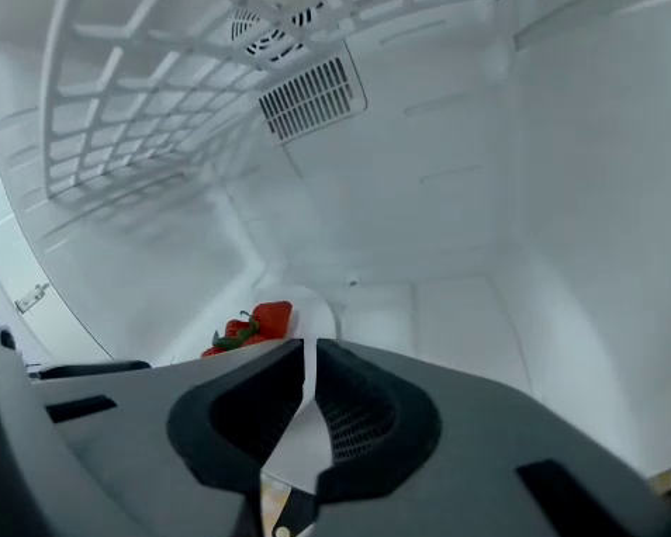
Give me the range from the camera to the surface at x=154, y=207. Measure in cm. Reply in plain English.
The surface at x=154, y=207 is at a depth of 18.1 cm.
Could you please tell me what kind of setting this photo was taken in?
Inside a white fridge or freezer
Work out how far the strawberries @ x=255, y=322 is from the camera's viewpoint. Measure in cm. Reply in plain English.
Measured from the camera, the strawberries @ x=255, y=322 is 15.2 cm away.
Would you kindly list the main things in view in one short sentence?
In view are some red items with green leaves on a white plate, a white wire-like rack, a slatted vent and the gripper's dark-tipped jaws.
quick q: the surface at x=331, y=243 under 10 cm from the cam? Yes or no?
no
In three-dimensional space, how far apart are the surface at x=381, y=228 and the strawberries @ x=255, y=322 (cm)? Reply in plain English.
The distance from the surface at x=381, y=228 to the strawberries @ x=255, y=322 is 14.7 cm.
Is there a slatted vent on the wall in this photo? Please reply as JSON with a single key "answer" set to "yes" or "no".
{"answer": "yes"}
